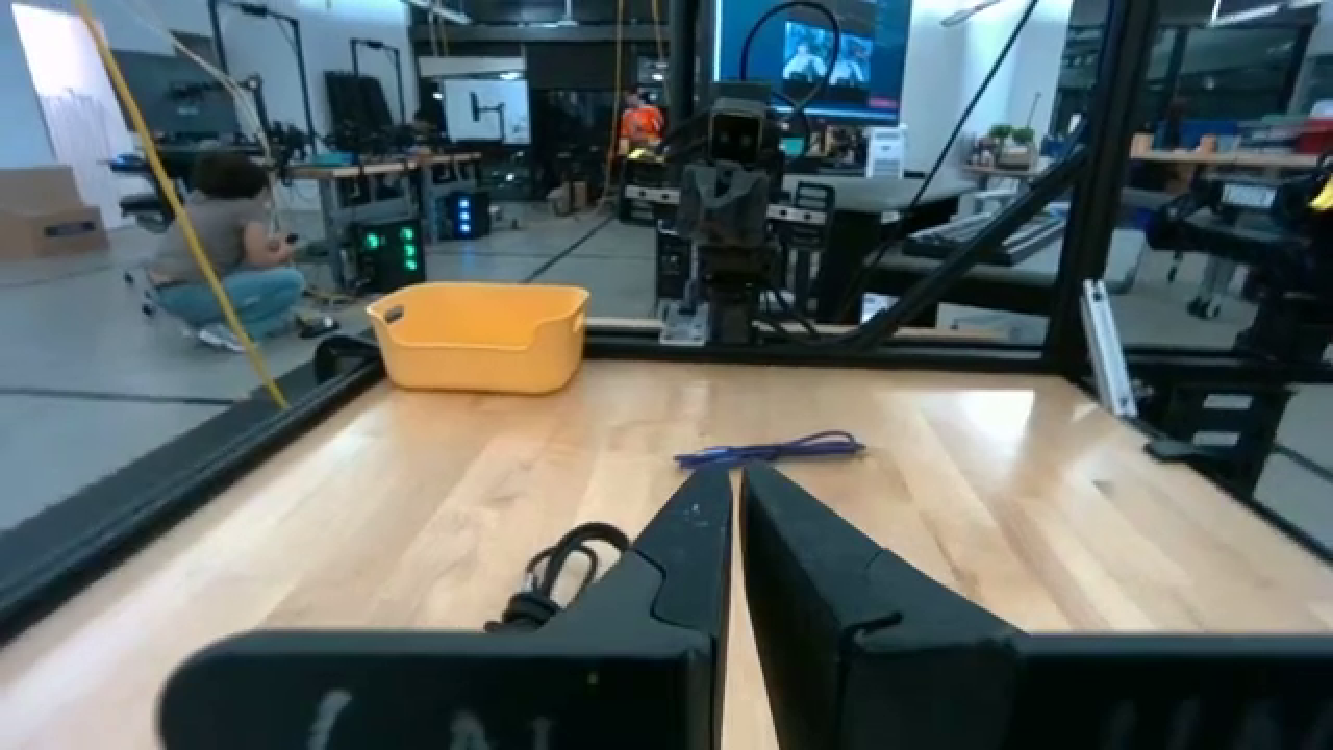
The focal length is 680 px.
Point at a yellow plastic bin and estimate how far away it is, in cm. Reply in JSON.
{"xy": [465, 353], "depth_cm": 63.8}
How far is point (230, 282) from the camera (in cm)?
337.7
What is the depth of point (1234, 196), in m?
0.812
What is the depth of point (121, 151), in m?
4.230
